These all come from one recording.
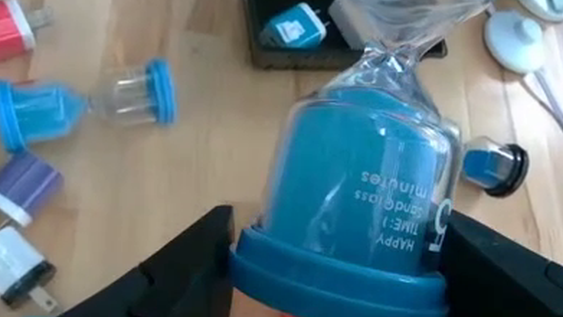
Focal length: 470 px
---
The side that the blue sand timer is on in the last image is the left.
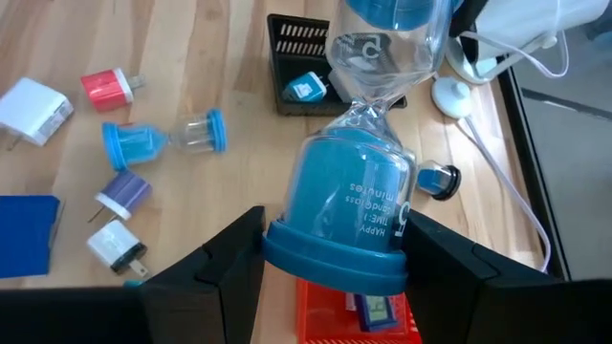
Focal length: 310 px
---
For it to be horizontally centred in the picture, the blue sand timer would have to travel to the right.
